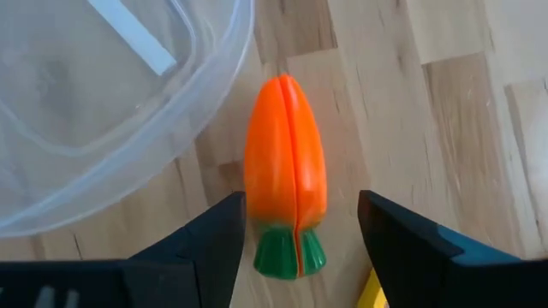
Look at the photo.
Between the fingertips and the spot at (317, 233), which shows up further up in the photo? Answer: the fingertips
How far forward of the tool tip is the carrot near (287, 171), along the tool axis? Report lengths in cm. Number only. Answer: 0.8
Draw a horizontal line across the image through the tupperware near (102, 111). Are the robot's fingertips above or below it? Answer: below
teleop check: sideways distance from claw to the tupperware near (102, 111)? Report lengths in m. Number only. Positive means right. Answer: -0.104
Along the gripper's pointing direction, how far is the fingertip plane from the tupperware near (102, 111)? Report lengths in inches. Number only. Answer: 1.9
